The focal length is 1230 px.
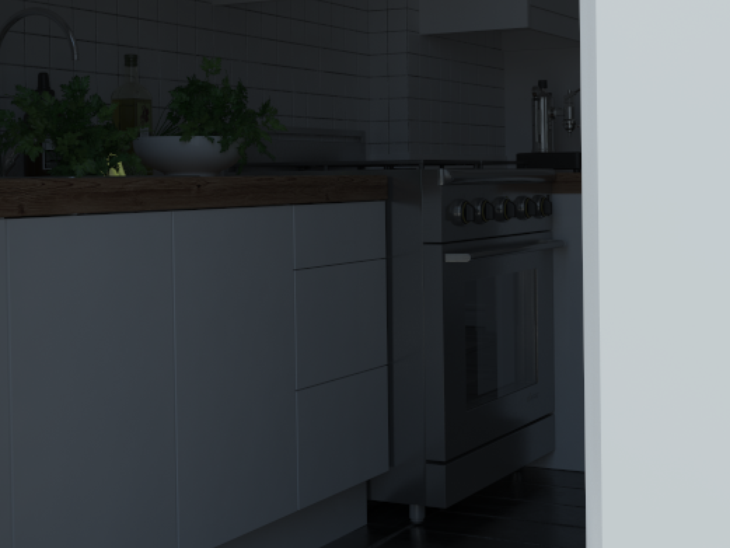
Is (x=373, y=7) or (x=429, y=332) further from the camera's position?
(x=373, y=7)

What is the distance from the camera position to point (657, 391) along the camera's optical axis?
0.44 m

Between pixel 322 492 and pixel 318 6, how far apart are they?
1.54 meters

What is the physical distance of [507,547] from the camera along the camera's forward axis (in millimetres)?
2924

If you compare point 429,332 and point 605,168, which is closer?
point 605,168

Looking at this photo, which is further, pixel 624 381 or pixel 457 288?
pixel 457 288

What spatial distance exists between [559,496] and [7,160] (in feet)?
5.53

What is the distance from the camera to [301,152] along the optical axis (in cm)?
362

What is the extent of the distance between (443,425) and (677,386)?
104 inches

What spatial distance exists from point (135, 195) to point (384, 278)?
3.03ft

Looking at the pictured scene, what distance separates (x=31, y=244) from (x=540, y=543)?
4.76ft

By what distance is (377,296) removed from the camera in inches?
120

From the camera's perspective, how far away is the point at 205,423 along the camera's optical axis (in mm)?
2501

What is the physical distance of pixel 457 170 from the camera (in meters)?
3.05

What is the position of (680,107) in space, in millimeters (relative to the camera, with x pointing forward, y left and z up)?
(423, -111, 59)

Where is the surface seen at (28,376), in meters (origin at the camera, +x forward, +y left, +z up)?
(2.11, 0.54, -0.16)

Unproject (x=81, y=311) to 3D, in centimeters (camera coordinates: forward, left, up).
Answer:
(220, 48, -6)

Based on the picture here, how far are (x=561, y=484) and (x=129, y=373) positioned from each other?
1.59 m

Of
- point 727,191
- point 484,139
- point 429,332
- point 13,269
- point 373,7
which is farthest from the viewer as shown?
point 484,139

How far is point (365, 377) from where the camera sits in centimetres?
301

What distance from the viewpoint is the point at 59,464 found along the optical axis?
2.17 m

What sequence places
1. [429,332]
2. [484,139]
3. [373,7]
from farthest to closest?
[484,139]
[373,7]
[429,332]

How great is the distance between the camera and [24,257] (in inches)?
82.2
